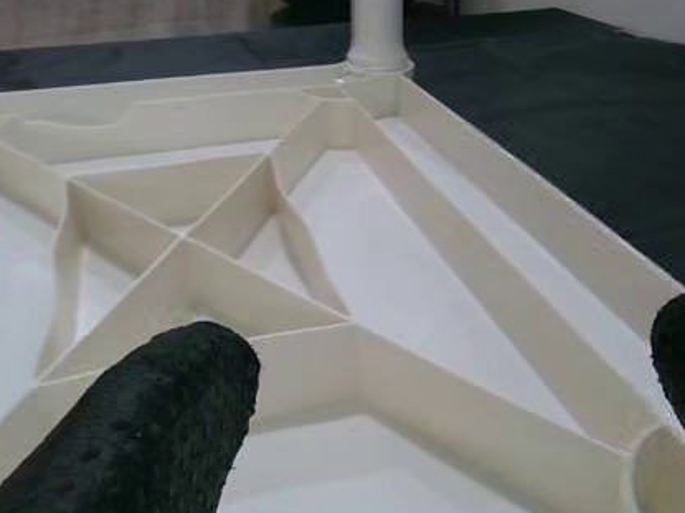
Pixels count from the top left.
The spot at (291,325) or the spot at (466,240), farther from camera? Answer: The spot at (466,240)
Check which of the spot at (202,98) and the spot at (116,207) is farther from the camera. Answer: The spot at (202,98)
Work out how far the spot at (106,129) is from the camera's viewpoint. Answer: 44.9 cm
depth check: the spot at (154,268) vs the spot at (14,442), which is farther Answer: The spot at (154,268)
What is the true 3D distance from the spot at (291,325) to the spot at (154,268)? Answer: 5.9 cm
